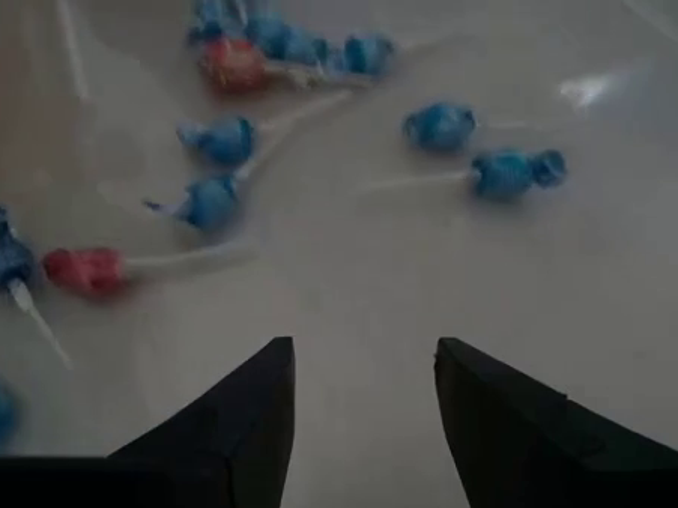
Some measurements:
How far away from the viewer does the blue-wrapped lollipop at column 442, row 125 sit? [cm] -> 21.9
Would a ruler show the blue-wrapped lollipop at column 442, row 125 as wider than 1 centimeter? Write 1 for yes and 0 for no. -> 1
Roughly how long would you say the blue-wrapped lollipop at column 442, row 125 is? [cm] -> 3.3
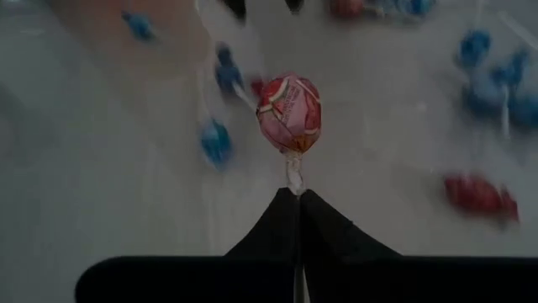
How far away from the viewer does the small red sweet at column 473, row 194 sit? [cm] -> 14.9
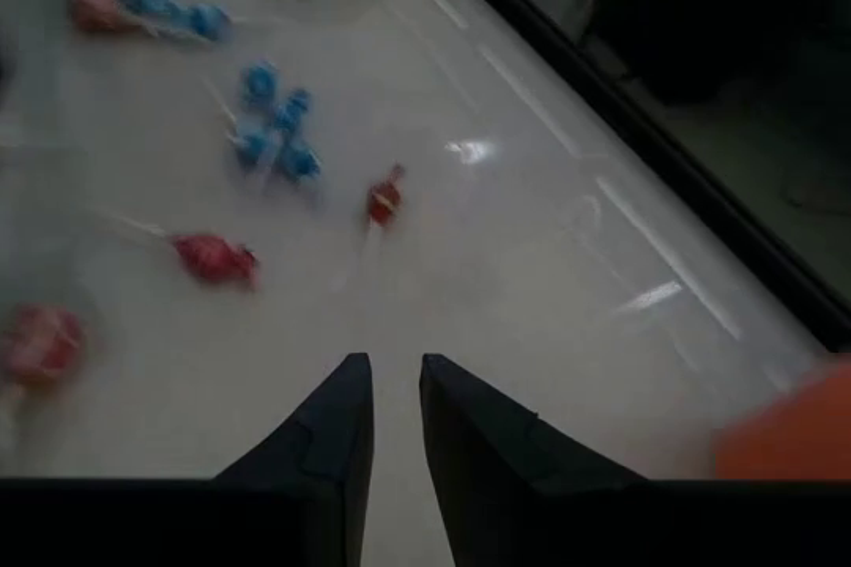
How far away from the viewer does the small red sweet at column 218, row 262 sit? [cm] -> 24.2
